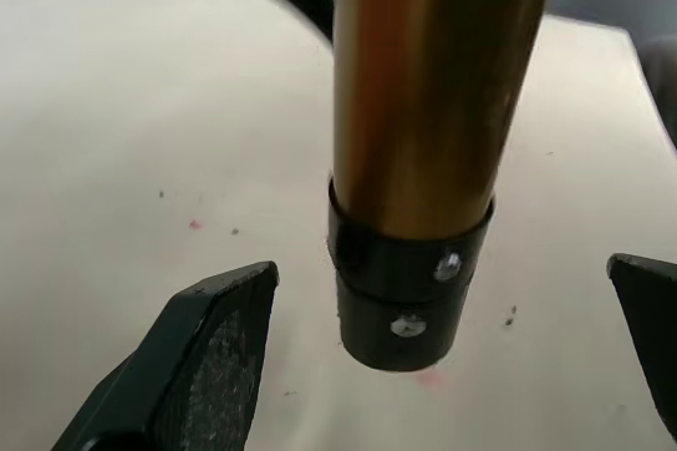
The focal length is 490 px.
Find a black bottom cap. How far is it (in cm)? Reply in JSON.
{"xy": [401, 308], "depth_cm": 9.0}
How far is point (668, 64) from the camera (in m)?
0.794
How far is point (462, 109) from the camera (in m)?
0.067
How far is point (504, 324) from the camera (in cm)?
18.3
